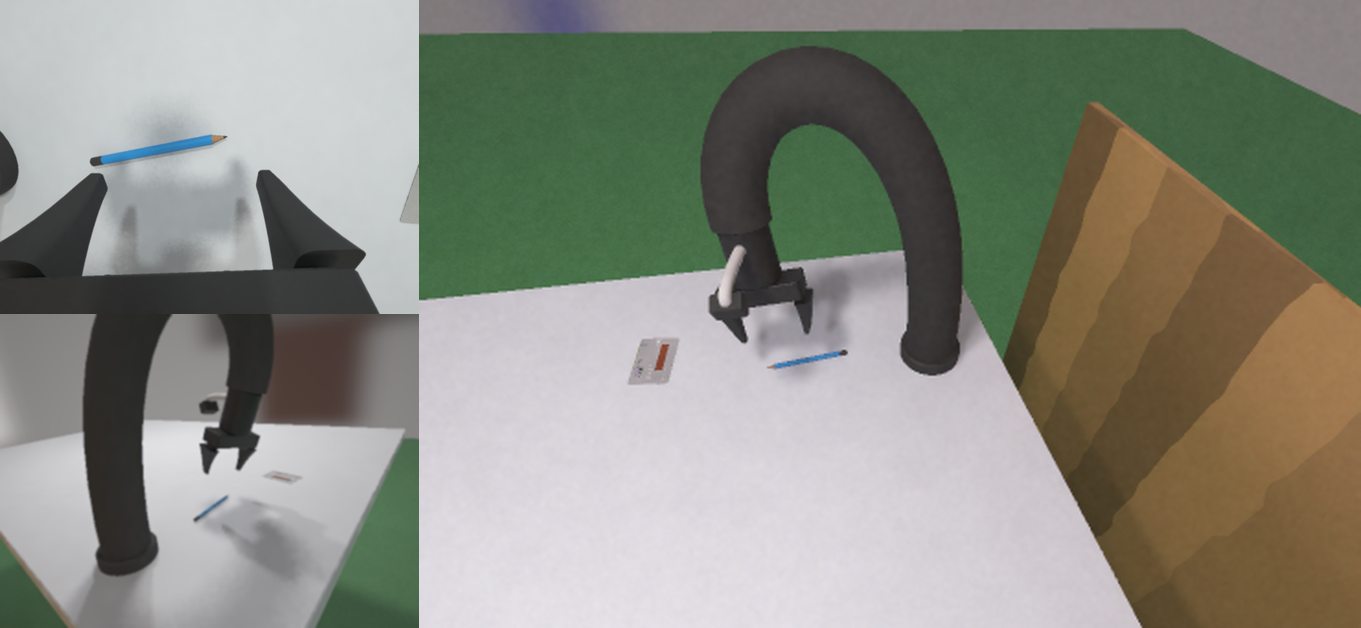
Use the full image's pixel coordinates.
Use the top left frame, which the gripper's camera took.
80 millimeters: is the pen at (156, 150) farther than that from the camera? yes
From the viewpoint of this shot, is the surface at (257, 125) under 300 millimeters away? yes
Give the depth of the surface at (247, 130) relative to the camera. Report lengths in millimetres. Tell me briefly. 176 millimeters or so.
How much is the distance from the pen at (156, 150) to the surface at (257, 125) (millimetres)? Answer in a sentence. They're about 79 millimeters apart.
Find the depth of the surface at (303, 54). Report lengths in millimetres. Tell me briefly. 151 millimeters.
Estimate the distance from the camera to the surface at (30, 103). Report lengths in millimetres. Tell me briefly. 196 millimeters or so.
